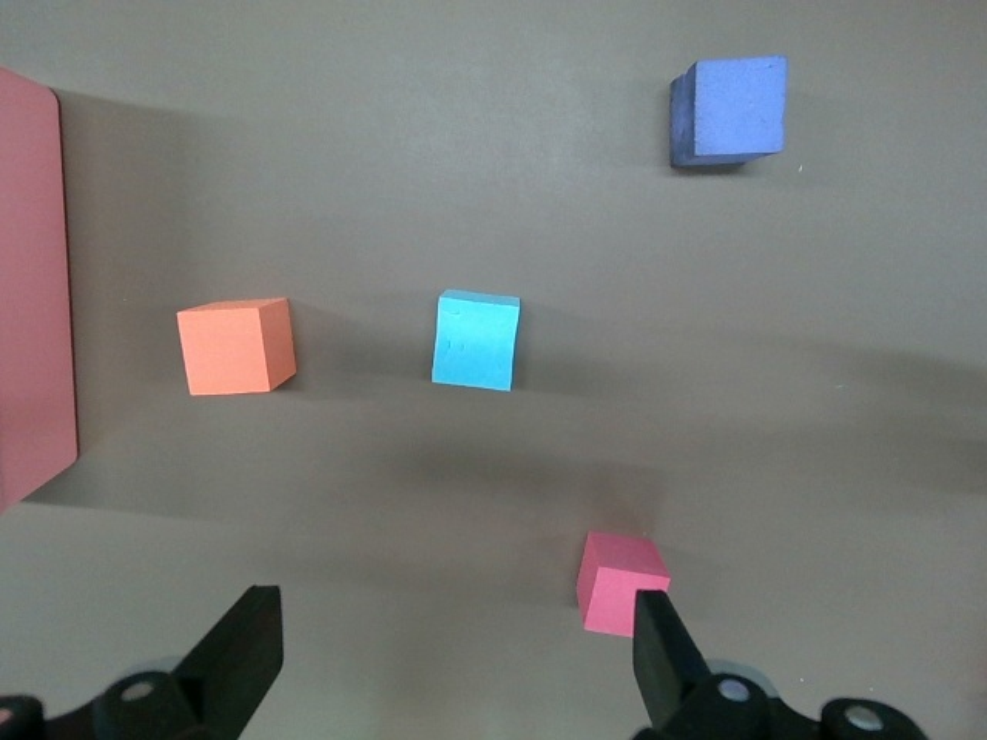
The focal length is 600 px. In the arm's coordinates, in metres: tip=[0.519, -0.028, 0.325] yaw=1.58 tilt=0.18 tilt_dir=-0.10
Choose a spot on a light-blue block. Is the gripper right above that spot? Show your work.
Light-blue block: pixel (478, 322)
Spot straight below the gripper: (490, 364)
Gap right in the picture ~ -0.008 m
Gap up in the picture ~ 0.030 m
Picture right, in the arm's axes = (cos(yaw), sin(yaw)) = (cos(1.58), sin(1.58)) = (-0.009, 1.000)
Picture up, in the arm's axes = (-sin(yaw), cos(yaw)) = (-1.000, -0.009)
Move = gap right * picture right + gap up * picture up = -0.008 * (-0.009, 1.000) + 0.030 * (-1.000, -0.009) = (-0.030, -0.008) m
Goal = tip + move = (0.519, -0.028) + (-0.030, -0.008) = (0.489, -0.036) m
Distance to move = sqrt((-0.030)**2 + (-0.008)**2) = 0.031 m
Lined up (within 0.02 m)? 0.031 >= 0.02, so no
